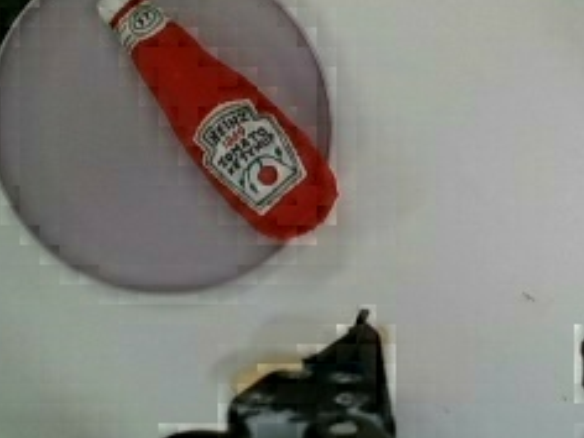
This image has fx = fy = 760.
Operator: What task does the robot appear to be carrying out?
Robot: The robot appears to be either placing an item on a round plate or preparing to pick it up.
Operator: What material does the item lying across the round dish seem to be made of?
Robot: Soft fabric, like a plush toy
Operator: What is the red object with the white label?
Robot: It is a Heinz tomato ketchup bottle, apparently a soft toy version.
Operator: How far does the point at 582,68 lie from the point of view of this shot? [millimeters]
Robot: About 552 millimeters
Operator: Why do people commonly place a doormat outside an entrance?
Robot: People use a doormat so that visitors may wipe dirt and moisture from their shoes before entering.
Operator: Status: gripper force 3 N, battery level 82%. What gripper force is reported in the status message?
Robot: 3 N
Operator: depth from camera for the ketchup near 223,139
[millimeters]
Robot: About 479 millimeters
